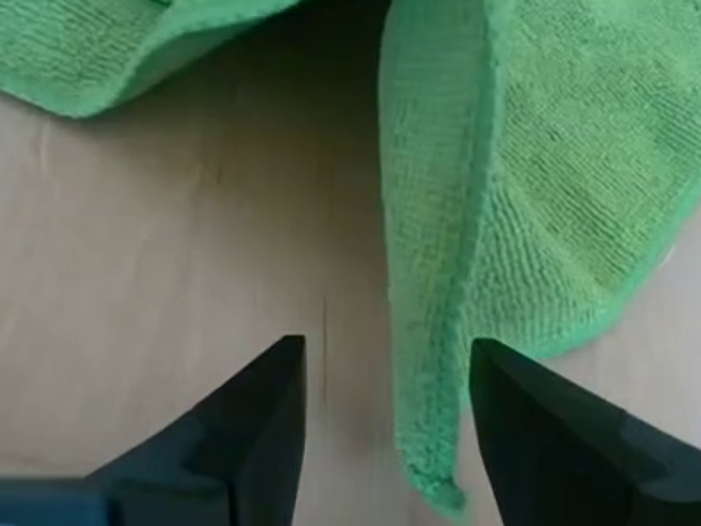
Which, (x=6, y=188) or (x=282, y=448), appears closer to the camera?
(x=282, y=448)

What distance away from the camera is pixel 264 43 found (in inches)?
5.79

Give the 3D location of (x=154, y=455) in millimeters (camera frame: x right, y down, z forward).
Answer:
(-22, 21, 63)

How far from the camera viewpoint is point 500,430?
95 mm

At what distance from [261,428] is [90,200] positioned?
7.1 cm

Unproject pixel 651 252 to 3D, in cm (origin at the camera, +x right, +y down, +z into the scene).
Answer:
(8.0, -0.3, 15.6)

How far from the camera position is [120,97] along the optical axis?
120 millimetres

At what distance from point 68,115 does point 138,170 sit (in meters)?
0.02

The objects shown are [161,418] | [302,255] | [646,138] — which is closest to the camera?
[161,418]

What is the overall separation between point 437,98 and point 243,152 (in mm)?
47

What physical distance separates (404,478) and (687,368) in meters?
0.08

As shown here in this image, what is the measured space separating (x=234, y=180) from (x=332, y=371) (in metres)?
0.05

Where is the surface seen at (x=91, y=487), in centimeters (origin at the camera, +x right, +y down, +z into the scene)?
(-1.6, 1.4, 3.5)

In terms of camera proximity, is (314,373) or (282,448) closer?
(282,448)

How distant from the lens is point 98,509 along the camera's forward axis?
0.113ft

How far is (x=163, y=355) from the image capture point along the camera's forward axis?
0.11 metres

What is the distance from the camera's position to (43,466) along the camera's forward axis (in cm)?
9.4

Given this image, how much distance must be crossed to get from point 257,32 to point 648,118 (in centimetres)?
11.8

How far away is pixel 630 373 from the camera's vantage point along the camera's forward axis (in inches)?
5.54

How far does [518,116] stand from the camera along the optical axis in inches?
6.13

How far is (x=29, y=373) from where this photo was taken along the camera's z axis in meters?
0.10

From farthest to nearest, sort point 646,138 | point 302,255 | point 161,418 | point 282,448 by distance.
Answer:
1. point 646,138
2. point 302,255
3. point 161,418
4. point 282,448

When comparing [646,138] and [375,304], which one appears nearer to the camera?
[375,304]
